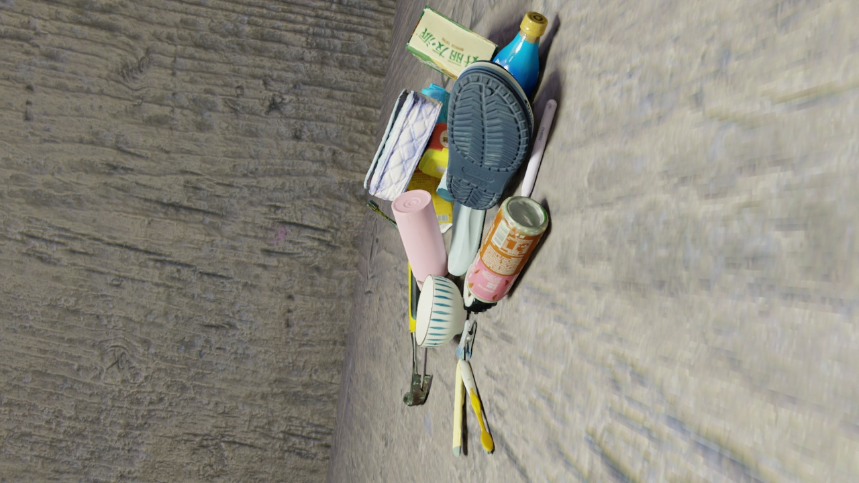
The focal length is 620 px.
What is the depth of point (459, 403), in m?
0.911
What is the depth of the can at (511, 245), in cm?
74.3
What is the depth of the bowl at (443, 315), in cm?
98.5
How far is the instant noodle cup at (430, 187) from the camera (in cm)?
117.7
